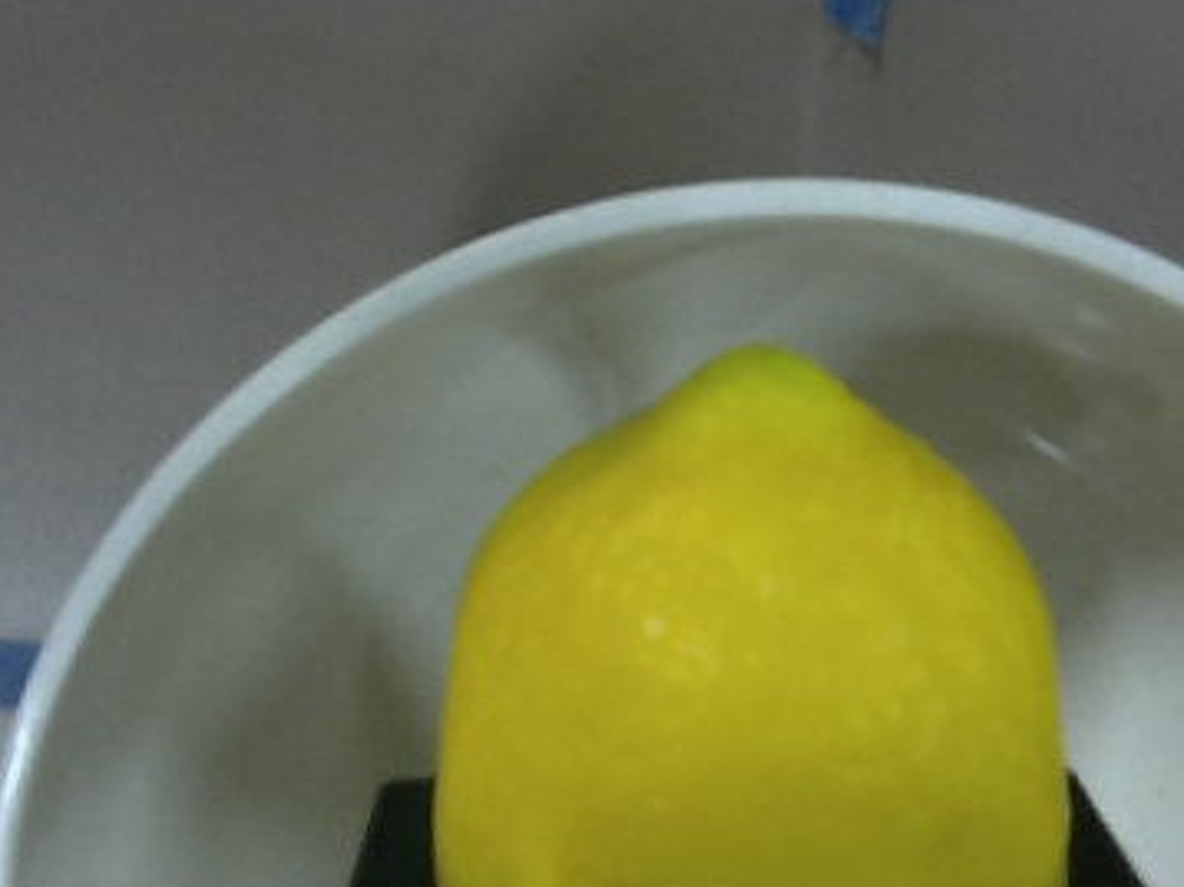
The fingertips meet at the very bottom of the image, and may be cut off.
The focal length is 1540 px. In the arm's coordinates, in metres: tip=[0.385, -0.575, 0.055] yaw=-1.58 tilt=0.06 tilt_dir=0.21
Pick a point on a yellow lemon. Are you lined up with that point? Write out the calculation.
Yellow lemon: at (759, 766)
Going straight down, the gripper lands at: (723, 859)
Error right in the image: about 0.001 m
Error up in the image: about 0.022 m
Image right, in the arm's axes = (cos(yaw), sin(yaw)) = (cos(-1.58), sin(-1.58)) = (-0.009, -1.000)
Image up, in the arm's axes = (-sin(yaw), cos(yaw)) = (1.000, -0.009)
Move = error right * image right + error up * image up = 0.001 * (-0.009, -1.000) + 0.022 * (1.000, -0.009) = (0.022, -0.001) m
Goal = tip + move = (0.385, -0.575) + (0.022, -0.001) = (0.407, -0.576) m
Length of the move = sqrt(0.022^2 + (-0.001)^2) = 0.022 m
Lined up (within 0.02 m)? 0.022 >= 0.02, so no
